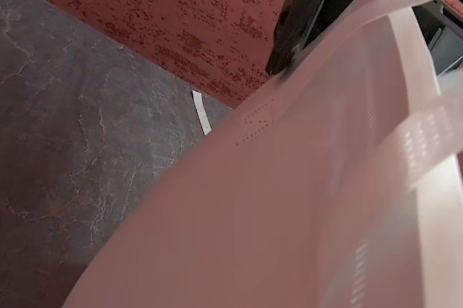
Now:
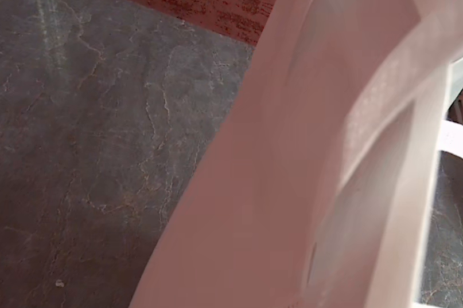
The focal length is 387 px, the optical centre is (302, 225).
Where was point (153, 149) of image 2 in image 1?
[85, 162]
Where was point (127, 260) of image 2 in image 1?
[50, 274]
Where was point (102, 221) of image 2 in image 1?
[23, 229]
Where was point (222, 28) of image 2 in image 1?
[158, 62]
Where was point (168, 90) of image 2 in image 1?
[104, 108]
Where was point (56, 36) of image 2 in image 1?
out of view
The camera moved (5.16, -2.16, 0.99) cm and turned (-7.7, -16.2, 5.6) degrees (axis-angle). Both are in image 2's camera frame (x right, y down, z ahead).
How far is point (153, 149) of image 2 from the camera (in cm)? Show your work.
Same point in image 1: (85, 162)
Lens distortion: small
Corrected for the turn = (85, 162) rotated by (7.7, 16.2, -5.6) degrees = (202, 132)
Shift in x = 202 - 153 = 49 px
Pixels from centre = 202 - 302 = -100 px
Depth = (focal length * move right - pixels from centre * move ahead) / shift = (387 * 5.16 - (-100) * 0.99) / 49 = (1996.92 - (-99)) / 49 = 2095.92 / 49 = 42.8 cm
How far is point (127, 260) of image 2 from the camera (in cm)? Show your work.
Same point in image 1: (50, 274)
Lens distortion: small
Corrected for the turn = (50, 274) rotated by (7.7, 16.2, -5.6) degrees = (189, 235)
Shift in x = 189 - 127 = 62 px
Pixels from centre = 189 - 302 = -113 px
Depth = (focal length * move right - pixels from centre * move ahead) / shift = (387 * 5.16 - (-113) * 0.99) / 62 = (1996.92 - (-111.87)) / 62 = 2108.79 / 62 = 34.0 cm
